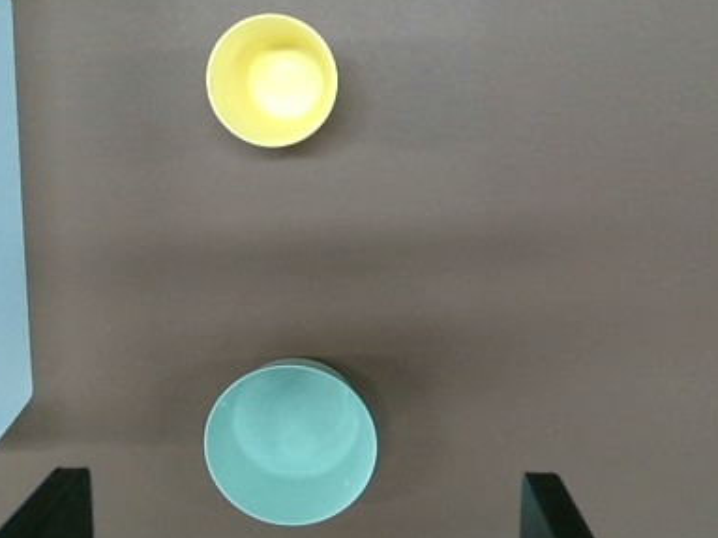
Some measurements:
Prompt: Locate any cup with one point.
Response: 272,83

Prompt: What is the depth value of the bowl at 291,443?
Response: 0.566 metres

